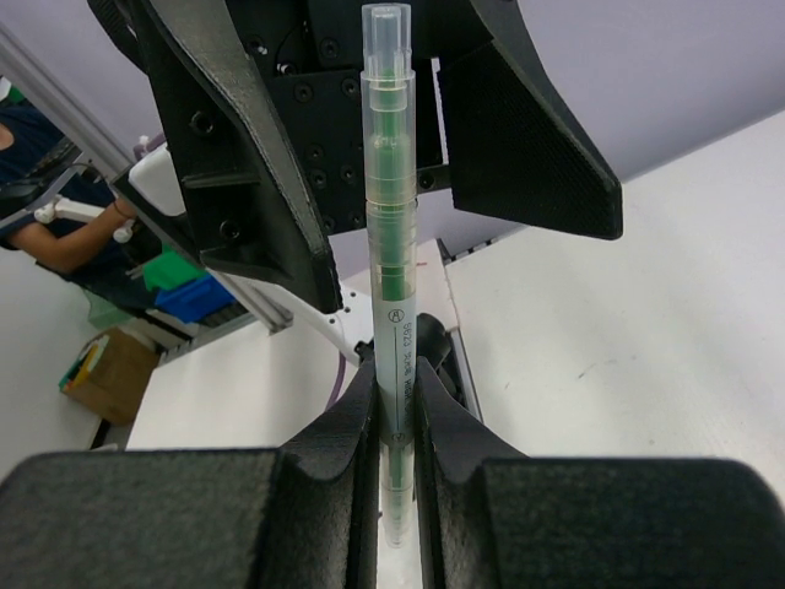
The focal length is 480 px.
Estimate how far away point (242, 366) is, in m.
0.787
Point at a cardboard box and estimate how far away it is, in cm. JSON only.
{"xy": [107, 379], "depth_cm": 214.3}
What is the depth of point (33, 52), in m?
0.540
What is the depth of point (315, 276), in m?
0.104
